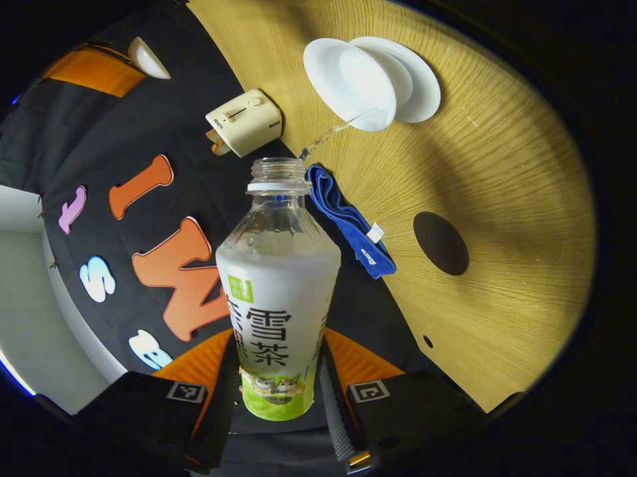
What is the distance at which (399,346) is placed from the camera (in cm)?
58.3

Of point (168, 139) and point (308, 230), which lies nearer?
point (308, 230)

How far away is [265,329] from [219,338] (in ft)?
0.178

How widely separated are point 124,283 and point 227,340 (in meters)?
0.738

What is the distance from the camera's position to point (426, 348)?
526mm

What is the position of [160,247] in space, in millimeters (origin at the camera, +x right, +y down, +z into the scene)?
(-479, 30, 517)

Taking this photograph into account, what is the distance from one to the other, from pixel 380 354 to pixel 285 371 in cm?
63.3

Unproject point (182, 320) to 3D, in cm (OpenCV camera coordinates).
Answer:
(-40.7, 29.4, 51.2)

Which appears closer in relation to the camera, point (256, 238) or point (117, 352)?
point (256, 238)

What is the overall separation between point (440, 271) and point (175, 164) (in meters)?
0.756

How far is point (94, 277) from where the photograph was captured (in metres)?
0.466

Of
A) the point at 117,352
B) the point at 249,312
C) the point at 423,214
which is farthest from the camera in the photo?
the point at 117,352

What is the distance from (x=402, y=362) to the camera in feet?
1.907

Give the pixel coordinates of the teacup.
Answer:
(359,82)

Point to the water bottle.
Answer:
(277, 292)

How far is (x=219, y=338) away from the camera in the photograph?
111mm

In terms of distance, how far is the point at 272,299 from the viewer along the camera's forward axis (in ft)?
0.256

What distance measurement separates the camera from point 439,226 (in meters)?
0.220

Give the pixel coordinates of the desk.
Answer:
(515, 166)

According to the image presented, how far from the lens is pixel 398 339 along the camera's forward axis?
0.584m
